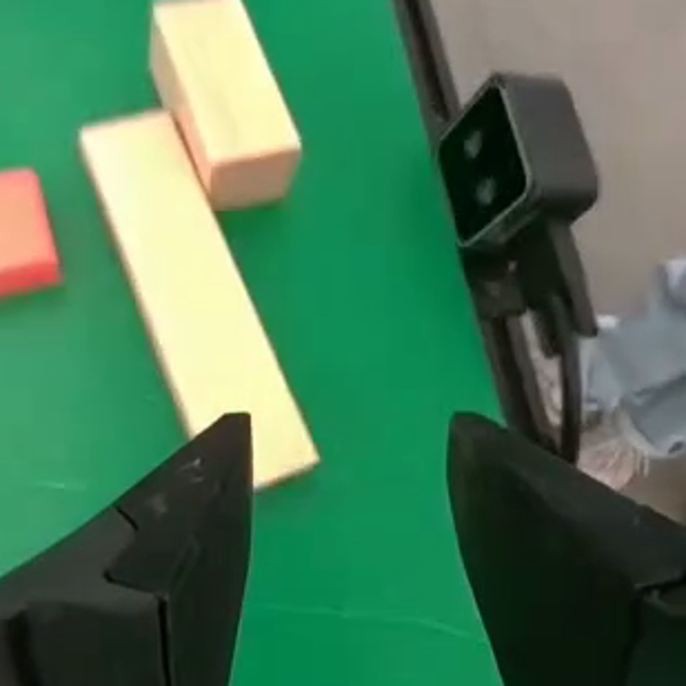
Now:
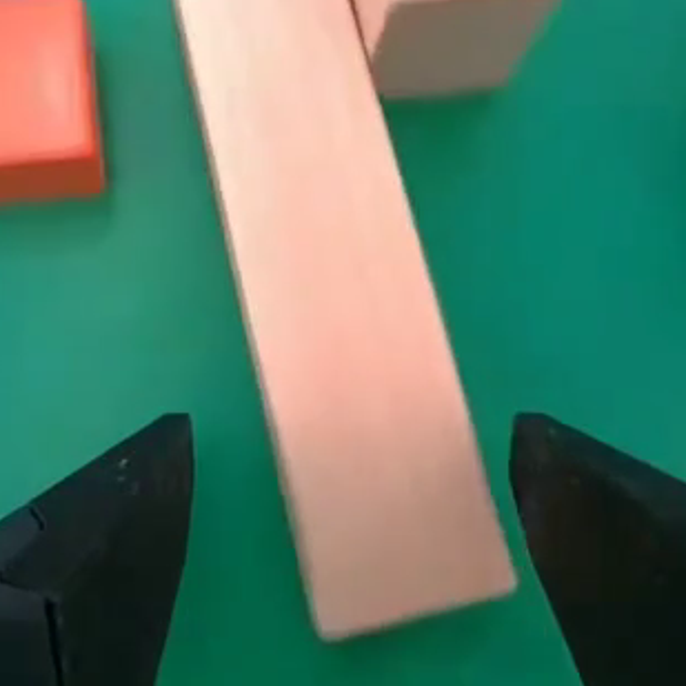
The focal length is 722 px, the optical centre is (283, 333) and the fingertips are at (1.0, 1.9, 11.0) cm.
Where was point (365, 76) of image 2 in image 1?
[204, 201]
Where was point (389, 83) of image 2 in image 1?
[218, 204]
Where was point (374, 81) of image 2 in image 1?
[210, 203]
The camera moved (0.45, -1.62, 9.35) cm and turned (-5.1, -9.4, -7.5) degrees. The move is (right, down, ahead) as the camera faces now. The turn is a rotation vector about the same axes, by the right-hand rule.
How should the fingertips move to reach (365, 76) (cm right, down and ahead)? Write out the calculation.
Same point in image 1: (204, 201)
Lens distortion: small
Corrected for the turn = (204, 201) rotated by (5.1, 9.4, 7.5) degrees = (345, 132)
Shift in y = 132 - 76 = 56 px
Pixels from centre = 132 - 333 = -201 px
Depth = (focal length * move down - pixels from centre * move ahead) / shift = (722 * (-1.62) - (-201) * 9.35) / 56 = (-1169.64 - (-1879.35)) / 56 = 709.71 / 56 = 12.7 cm
Right of the camera = (x - centre x) * depth / focal length = (365 - 283) * 12.7 / 722 = 1.4 cm
Down from the camera = (y - centre y) * depth / focal length = (76 - 333) * 12.7 / 722 = -4.5 cm
From the fingertips = (right, down, depth) - fingertips = (1.4, -4.5, 12.7) - (1.0, 1.9, 11.0) = (0.4, -6.4, 1.7) cm
Is that point where the fingertips would close? no
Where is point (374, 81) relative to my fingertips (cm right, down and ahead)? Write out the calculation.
Same point in image 1: (210, 203)
Lens distortion: small
Corrected for the turn = (210, 203) rotated by (5.1, 9.4, 7.5) degrees = (350, 135)
Shift in y = 135 - 81 = 54 px
Pixels from centre = 135 - 333 = -198 px
Depth = (focal length * move down - pixels from centre * move ahead) / shift = (722 * (-1.62) - (-198) * 9.35) / 54 = (-1169.64 - (-1851.3)) / 54 = 681.66 / 54 = 12.6 cm
Right of the camera = (x - centre x) * depth / focal length = (374 - 283) * 12.6 / 722 = 1.6 cm
Down from the camera = (y - centre y) * depth / focal length = (81 - 333) * 12.6 / 722 = -4.4 cm
From the fingertips = (right, down, depth) - fingertips = (1.6, -4.4, 12.6) - (1.0, 1.9, 11.0) = (0.6, -6.3, 1.6) cm
Is that point where the fingertips would close? no
